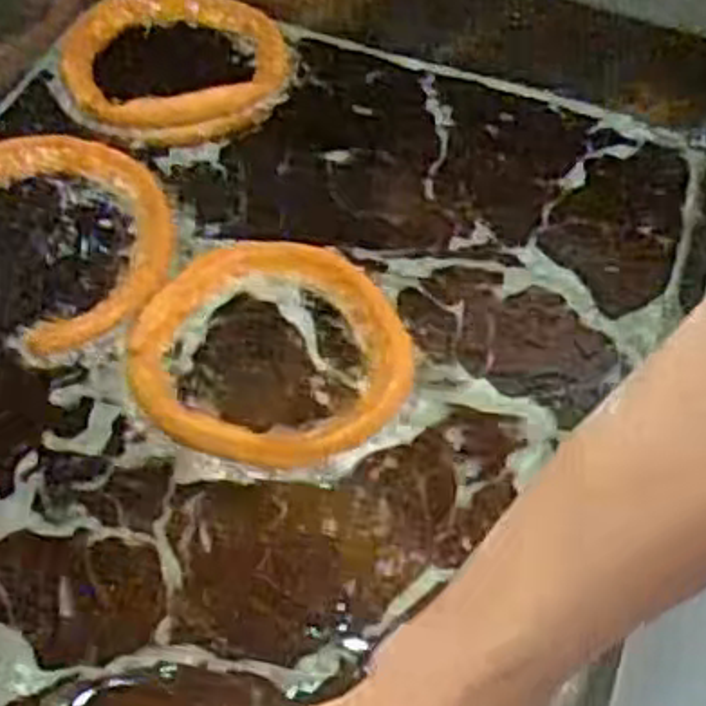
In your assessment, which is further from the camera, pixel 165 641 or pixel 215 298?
pixel 215 298

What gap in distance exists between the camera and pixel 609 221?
31.24 inches

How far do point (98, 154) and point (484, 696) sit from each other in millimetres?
531

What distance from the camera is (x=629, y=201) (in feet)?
2.669

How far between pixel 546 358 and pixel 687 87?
0.876 feet

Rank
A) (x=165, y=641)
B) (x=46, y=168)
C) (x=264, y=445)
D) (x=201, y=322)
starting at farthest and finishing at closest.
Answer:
(x=46, y=168) → (x=201, y=322) → (x=264, y=445) → (x=165, y=641)

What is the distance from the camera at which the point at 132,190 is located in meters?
0.764

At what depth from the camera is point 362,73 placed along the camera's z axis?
88.9cm

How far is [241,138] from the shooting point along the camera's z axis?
825 mm

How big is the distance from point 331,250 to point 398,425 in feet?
0.473

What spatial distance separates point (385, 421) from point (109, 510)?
16.3 cm

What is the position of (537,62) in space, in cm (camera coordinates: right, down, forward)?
(13.7, -21.7, 85.4)

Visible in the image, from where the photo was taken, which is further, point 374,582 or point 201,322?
point 201,322

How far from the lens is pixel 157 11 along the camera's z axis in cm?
90.8

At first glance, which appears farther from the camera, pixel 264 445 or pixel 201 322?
pixel 201 322

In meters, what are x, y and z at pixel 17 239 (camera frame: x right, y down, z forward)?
(-0.215, -0.073, 0.724)

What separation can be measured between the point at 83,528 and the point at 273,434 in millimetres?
115

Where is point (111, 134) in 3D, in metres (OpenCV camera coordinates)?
(-0.170, -0.154, 0.796)

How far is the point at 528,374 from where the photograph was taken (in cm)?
68.6

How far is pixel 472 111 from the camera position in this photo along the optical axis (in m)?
0.874

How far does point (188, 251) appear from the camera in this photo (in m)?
0.731

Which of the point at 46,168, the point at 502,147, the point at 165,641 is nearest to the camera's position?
the point at 165,641

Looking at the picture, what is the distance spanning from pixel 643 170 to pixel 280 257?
29.8 centimetres
